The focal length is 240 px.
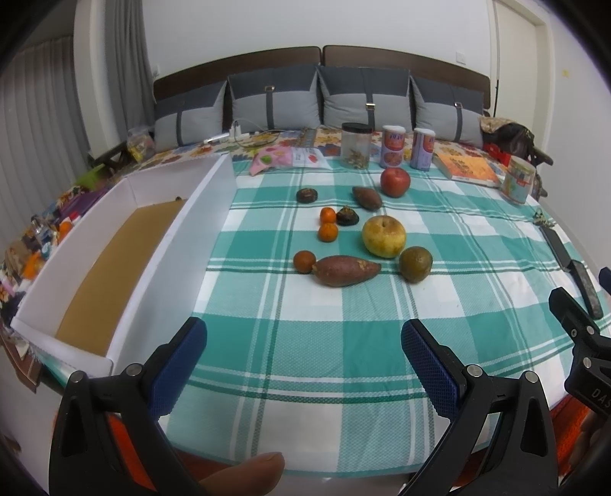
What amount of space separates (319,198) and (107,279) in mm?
460

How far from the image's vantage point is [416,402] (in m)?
0.183

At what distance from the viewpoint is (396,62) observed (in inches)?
41.55

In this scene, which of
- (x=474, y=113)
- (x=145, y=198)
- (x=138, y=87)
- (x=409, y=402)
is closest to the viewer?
(x=409, y=402)

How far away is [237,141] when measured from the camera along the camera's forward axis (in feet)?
3.839

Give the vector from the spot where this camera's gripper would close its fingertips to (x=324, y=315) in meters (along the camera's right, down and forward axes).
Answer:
(0.026, 0.041, 0.146)

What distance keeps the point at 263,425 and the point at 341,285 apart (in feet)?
0.634

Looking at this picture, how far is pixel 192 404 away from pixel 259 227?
31.0 centimetres

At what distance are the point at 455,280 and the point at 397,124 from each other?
4.139ft

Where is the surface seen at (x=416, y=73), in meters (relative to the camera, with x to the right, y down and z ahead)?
(0.741, -1.174, 1.075)

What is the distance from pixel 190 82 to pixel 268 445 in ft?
6.202

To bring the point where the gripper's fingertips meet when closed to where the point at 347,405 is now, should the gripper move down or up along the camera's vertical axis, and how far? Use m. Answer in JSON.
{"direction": "down", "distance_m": 0.114}

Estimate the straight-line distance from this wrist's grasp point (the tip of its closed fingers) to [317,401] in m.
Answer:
0.132

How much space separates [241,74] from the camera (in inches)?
45.17

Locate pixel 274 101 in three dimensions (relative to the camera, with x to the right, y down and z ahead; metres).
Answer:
(-0.164, -0.875, 1.163)

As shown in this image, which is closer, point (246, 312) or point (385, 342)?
point (385, 342)

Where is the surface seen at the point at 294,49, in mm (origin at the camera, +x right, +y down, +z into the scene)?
(-49, -1294, 1092)

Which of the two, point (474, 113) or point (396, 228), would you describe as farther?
point (474, 113)

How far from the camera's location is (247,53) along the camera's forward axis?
3.633ft

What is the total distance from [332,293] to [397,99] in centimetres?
136.6

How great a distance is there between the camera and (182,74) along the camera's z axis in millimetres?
1171

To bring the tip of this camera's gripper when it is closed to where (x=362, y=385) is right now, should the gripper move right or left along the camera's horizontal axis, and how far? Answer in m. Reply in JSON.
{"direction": "right", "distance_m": 0.061}

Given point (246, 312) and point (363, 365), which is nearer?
point (363, 365)

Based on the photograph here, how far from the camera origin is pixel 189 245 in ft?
0.964

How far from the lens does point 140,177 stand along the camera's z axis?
18.86 inches

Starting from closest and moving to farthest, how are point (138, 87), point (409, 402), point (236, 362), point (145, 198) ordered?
point (409, 402) → point (236, 362) → point (145, 198) → point (138, 87)

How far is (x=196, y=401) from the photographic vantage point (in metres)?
0.196
